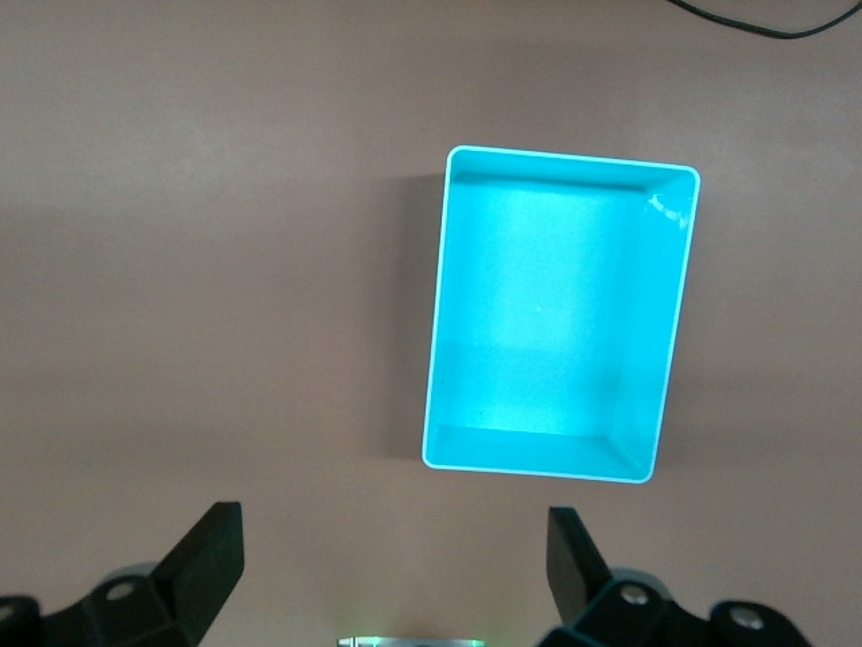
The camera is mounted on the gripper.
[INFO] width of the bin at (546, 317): 26 centimetres.
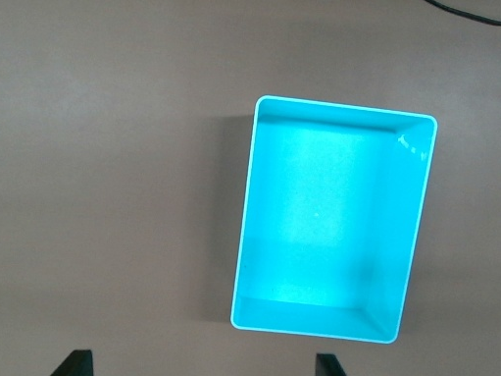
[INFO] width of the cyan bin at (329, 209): 26 centimetres.
